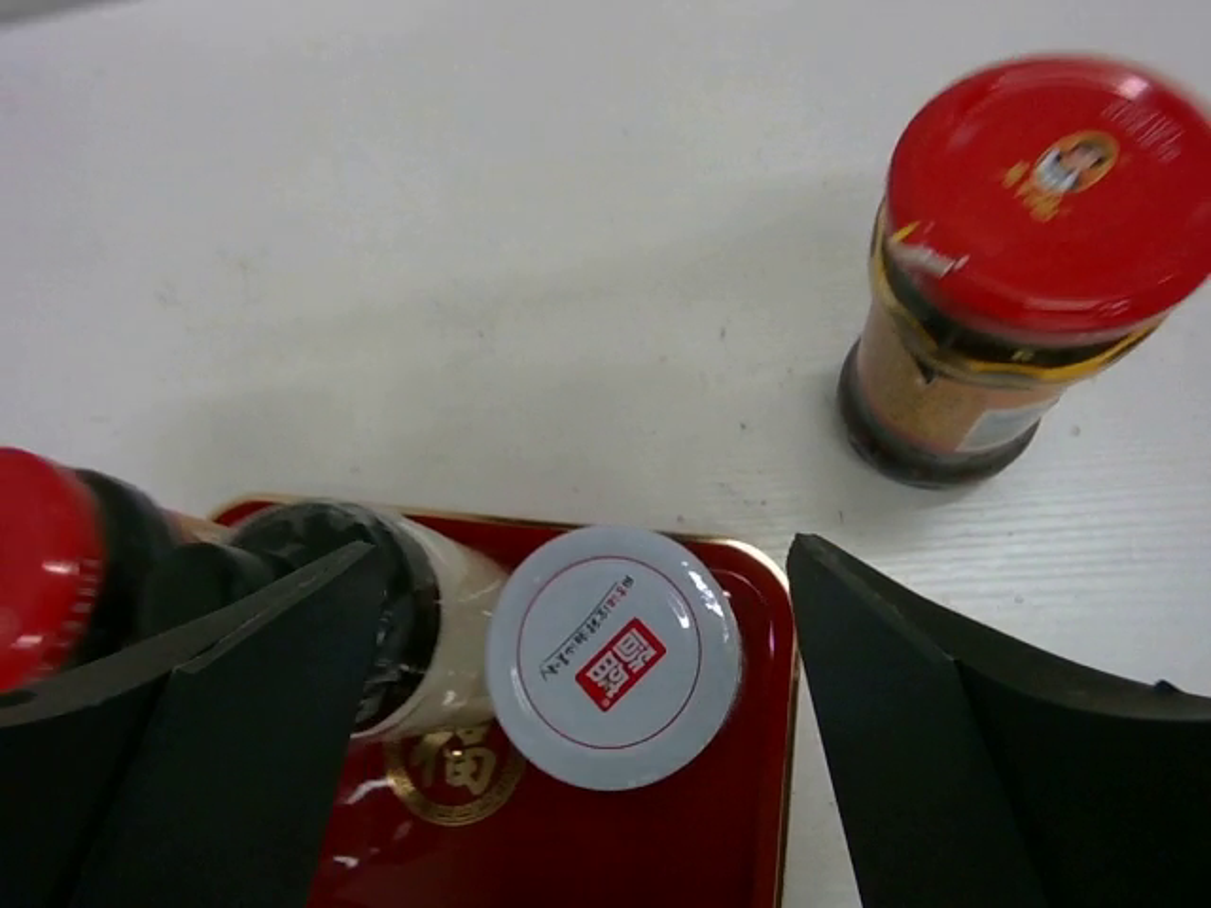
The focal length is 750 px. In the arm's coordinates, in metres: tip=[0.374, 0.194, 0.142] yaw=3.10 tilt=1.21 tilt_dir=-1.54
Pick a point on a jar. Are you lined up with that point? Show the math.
Jar: pixel (1041, 237)
Going straight down, the gripper lands at: (610, 580)
Offset right in the picture ≈ 0.093 m
Offset up in the picture ≈ 0.056 m
Picture right, in the arm's axes = (cos(yaw), sin(yaw)) = (cos(3.10), sin(3.10)) = (-0.999, 0.042)
Picture up, in the arm's axes = (-sin(yaw), cos(yaw)) = (-0.042, -0.999)
Move = offset right · picture right + offset up · picture up = 0.093 · (-0.999, 0.042) + 0.056 · (-0.042, -0.999) = (-0.095, -0.052) m
Target = tip + move = (0.374, 0.194) + (-0.095, -0.052) = (0.279, 0.142) m
Length of the move = √((-0.095)² + (-0.052)²) = 0.108 m
Lined up (within 0.02 m)? 0.108 ≥ 0.02, so no
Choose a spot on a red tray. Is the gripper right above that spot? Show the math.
Red tray: pixel (443, 821)
Going straight down, the gripper lands at: (610, 580)
Offset right in the picture ≈ -0.080 m
Offset up in the picture ≈ -0.064 m
Picture right, in the arm's axes = (cos(yaw), sin(yaw)) = (cos(3.10), sin(3.10)) = (-0.999, 0.042)
Picture up, in the arm's axes = (-sin(yaw), cos(yaw)) = (-0.042, -0.999)
Move = offset right · picture right + offset up · picture up = -0.080 · (-0.999, 0.042) + (-0.064) · (-0.042, -0.999) = (0.083, 0.061) m
Target = tip + move = (0.374, 0.194) + (0.083, 0.061) = (0.457, 0.255) m
Length of the move = √(0.083² + 0.061²) = 0.103 m
Lined up (within 0.02 m)? 0.103 ≥ 0.02, so no
